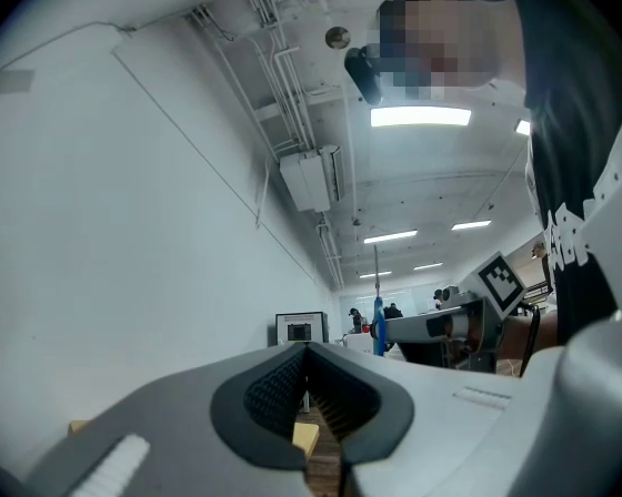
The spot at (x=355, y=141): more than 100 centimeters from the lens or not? yes
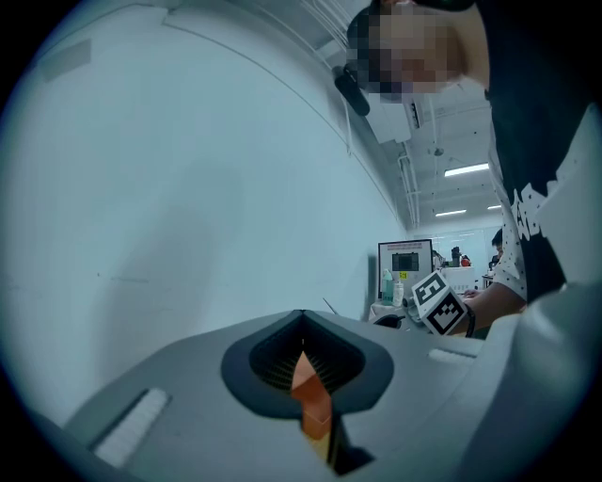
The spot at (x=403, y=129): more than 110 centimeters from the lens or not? yes
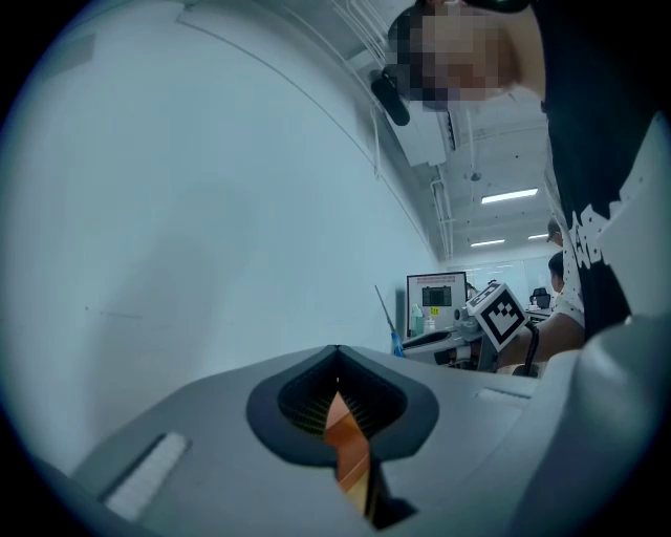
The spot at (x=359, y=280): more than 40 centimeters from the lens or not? yes
